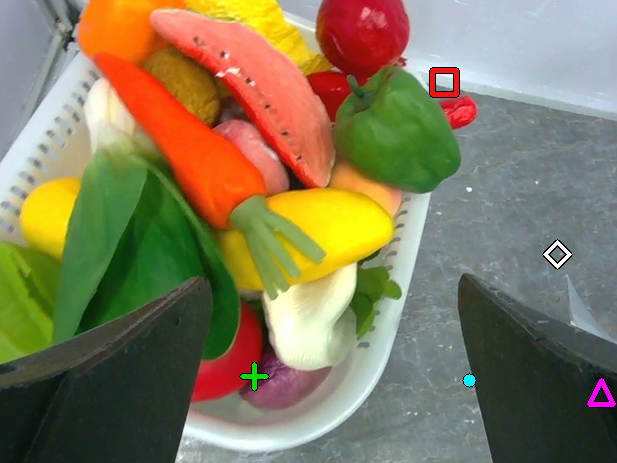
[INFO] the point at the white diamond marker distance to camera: 19.6 inches
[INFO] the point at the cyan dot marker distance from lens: 17.2 inches
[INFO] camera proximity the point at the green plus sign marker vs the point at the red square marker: The point at the green plus sign marker
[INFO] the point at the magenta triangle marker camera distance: 2.6 inches
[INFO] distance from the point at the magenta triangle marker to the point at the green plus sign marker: 10.3 inches
